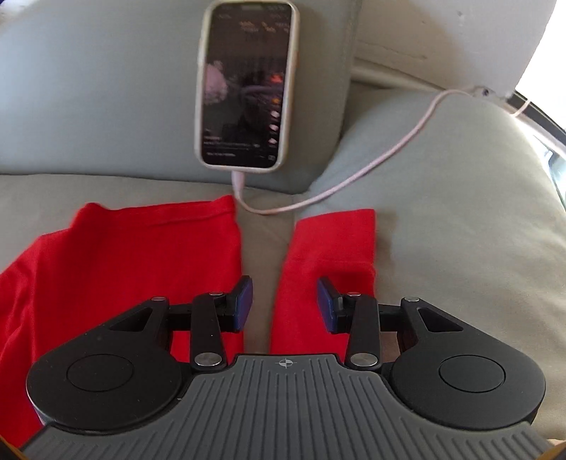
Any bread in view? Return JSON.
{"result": false}
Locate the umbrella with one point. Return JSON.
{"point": null}
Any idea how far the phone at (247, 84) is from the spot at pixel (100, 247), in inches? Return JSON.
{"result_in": 7.1}
